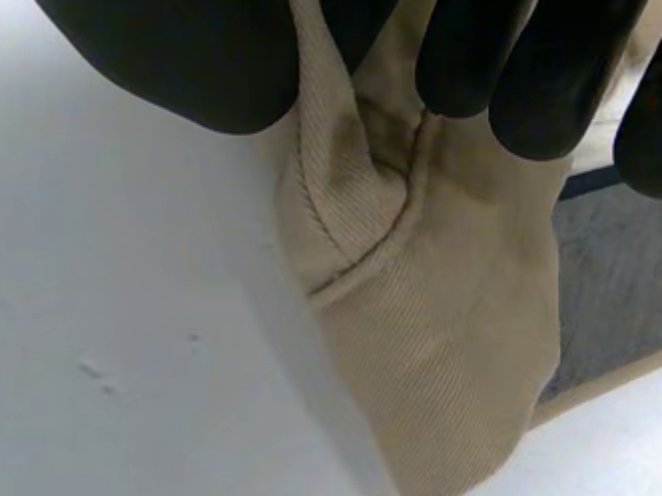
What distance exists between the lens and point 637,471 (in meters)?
0.175

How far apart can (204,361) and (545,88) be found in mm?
77

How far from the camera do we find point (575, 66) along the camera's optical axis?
0.115 metres

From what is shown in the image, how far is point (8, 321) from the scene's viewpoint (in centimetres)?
13.7

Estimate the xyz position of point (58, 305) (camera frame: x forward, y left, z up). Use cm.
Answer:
(14.0, 4.5, -0.9)

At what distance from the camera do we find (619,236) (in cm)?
18.5

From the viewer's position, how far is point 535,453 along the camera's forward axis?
167 millimetres

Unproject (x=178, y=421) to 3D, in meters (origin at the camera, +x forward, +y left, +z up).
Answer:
(0.143, 0.026, -0.030)

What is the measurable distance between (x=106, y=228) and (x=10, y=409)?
0.108ft

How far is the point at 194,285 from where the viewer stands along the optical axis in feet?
0.485

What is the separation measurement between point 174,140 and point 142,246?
2.1 cm

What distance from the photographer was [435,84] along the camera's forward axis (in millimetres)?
129

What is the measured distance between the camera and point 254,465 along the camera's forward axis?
0.146 metres

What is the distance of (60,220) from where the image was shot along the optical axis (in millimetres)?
142

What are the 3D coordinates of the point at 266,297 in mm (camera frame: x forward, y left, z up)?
(152, 12, -9)
